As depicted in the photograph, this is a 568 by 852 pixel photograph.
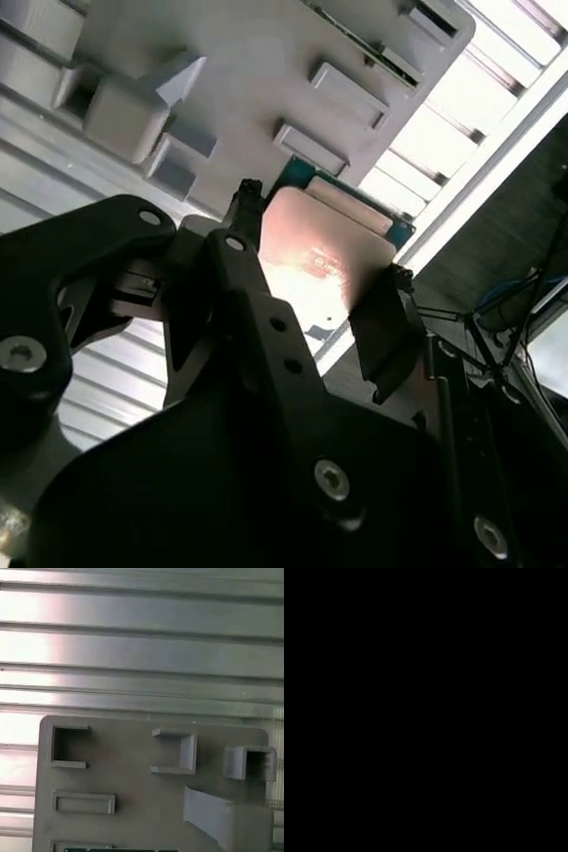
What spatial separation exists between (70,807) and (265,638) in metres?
0.25

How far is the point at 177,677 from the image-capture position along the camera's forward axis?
389 millimetres

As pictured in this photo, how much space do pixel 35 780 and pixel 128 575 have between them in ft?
0.72

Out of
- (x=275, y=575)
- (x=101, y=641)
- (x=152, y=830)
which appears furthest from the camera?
(x=275, y=575)

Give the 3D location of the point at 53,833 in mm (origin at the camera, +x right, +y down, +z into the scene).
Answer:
(-83, 115, 349)

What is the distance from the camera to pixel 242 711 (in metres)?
0.39

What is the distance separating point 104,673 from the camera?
382 millimetres

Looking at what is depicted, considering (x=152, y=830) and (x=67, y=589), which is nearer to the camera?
(x=152, y=830)

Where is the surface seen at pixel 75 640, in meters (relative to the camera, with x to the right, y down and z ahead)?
(-0.065, -0.067, 0.382)

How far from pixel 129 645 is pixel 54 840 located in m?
0.20

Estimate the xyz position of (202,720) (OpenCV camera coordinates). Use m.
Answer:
(0.058, 0.011, 0.388)

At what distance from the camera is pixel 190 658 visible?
39.3 cm

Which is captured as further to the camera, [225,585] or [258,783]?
[225,585]

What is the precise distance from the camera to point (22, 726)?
0.37 meters

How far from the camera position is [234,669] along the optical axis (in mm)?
396

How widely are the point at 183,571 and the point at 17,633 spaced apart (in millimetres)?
174

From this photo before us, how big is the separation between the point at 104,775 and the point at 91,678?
9.5 cm

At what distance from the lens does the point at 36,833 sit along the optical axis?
1.139 ft

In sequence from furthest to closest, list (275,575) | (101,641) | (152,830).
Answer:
(275,575), (101,641), (152,830)

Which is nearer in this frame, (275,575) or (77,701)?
(77,701)

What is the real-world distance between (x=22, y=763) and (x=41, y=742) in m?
0.03

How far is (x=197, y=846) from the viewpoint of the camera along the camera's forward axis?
36.4cm

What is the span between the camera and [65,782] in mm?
357
